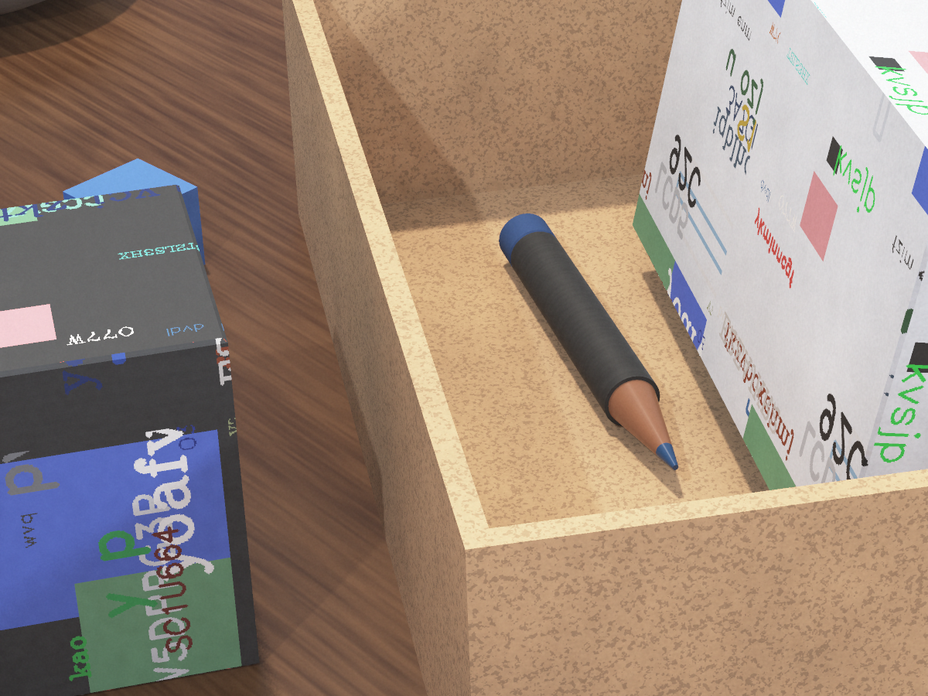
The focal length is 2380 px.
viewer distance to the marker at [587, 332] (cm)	56.0
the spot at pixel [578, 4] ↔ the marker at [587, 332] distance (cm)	10.8
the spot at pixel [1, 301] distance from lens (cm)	45.7
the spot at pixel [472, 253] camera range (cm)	62.0
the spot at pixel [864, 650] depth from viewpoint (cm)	41.7
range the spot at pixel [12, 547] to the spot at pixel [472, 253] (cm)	19.7
